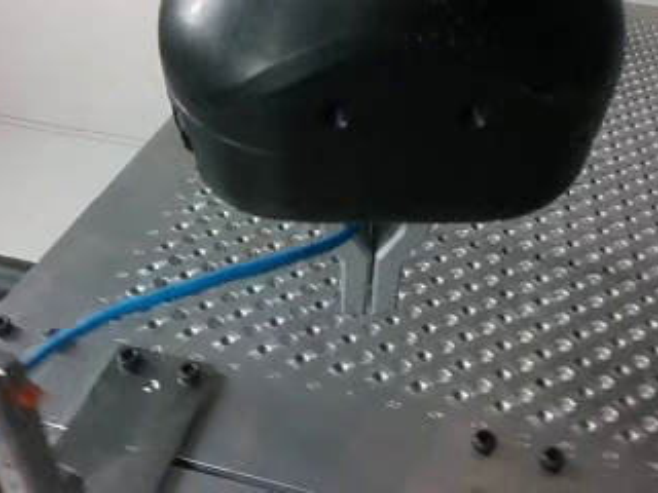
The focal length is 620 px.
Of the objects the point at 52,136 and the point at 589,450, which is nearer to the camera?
the point at 589,450

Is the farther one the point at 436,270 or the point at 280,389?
the point at 436,270

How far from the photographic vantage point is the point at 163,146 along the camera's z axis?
456 millimetres

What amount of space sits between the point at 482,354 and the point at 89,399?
0.644 ft

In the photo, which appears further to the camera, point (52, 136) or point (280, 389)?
point (52, 136)

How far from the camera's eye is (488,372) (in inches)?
12.53

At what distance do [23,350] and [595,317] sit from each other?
30.4 centimetres

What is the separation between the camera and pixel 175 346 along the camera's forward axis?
0.32 meters

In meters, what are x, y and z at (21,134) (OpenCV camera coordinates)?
(-0.826, -0.301, 1.687)

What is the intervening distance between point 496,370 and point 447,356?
26 millimetres

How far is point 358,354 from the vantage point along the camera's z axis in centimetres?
32.1

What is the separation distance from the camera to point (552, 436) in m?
0.29

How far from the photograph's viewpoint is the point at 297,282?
35.8cm

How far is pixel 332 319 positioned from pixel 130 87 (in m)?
1.39

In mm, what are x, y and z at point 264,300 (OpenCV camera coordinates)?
(-36, 30, 345)

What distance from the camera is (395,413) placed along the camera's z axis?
294 millimetres

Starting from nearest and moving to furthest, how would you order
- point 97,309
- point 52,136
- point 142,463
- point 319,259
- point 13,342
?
point 142,463
point 13,342
point 97,309
point 319,259
point 52,136

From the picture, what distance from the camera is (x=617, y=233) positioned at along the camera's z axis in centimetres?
41.5

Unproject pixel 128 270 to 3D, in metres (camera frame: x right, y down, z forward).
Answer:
(-0.114, 0.013, 0.354)

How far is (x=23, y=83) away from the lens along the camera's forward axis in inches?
63.96

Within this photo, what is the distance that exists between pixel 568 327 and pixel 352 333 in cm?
12.1

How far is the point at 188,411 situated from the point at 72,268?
12.4cm

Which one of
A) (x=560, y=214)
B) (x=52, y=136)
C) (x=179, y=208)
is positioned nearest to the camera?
(x=179, y=208)
